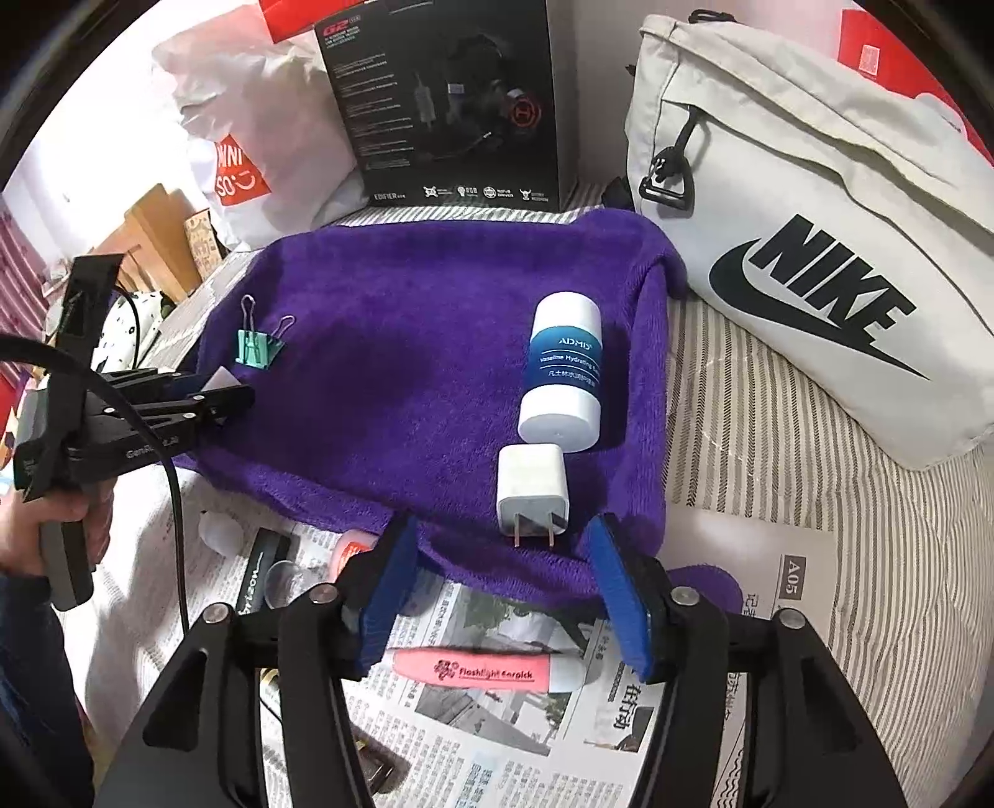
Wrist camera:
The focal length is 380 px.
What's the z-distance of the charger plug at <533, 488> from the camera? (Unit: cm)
Approximately 13.9 centimeters.
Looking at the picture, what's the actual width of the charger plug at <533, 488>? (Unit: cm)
I'd say 2.6 centimeters.
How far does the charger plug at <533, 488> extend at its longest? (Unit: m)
Around 0.037 meters, longest side.
